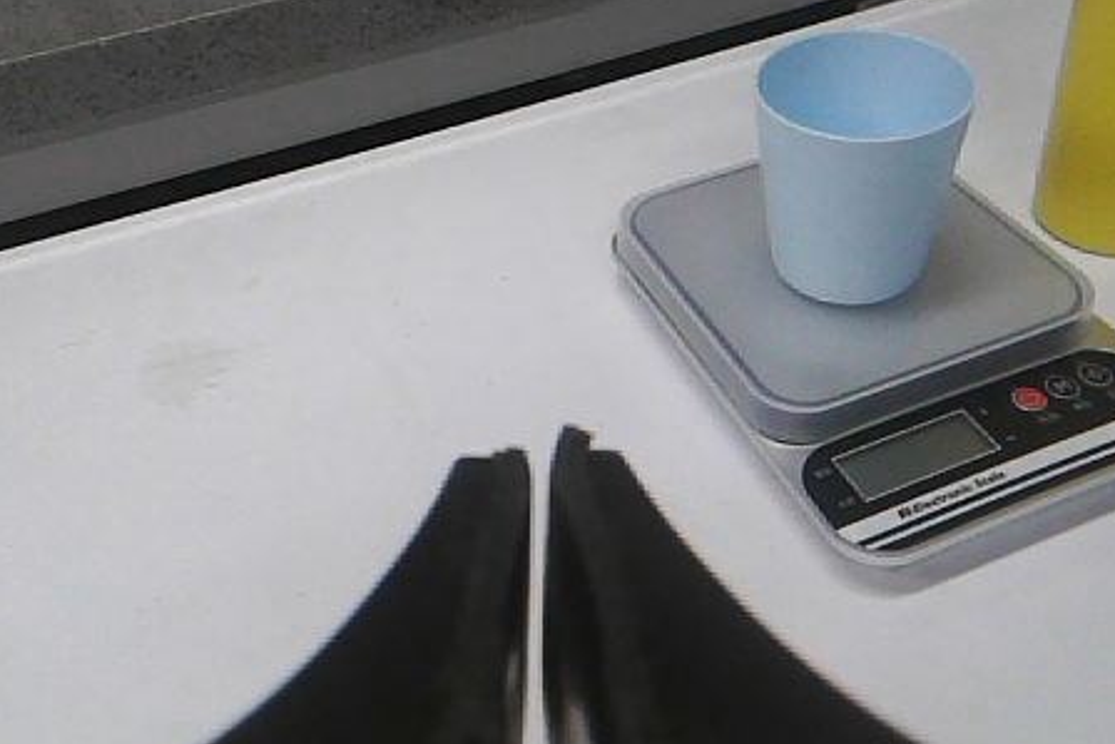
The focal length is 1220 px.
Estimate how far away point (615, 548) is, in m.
0.097
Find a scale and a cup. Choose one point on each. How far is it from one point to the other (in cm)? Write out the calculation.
Scale: pixel (947, 424), depth ≈ 43.0 cm
Cup: pixel (864, 113), depth ≈ 46.2 cm
Gap across the image ≈ 11.5 cm
Depth gap = 46.2 - 43.0 = 3.2 cm
Total distance = sqrt(gap across the image^2 + depth gap^2) = sqrt(11.5^2 + 3.2^2) = 11.9 cm
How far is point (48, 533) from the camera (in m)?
0.453
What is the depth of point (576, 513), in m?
0.104
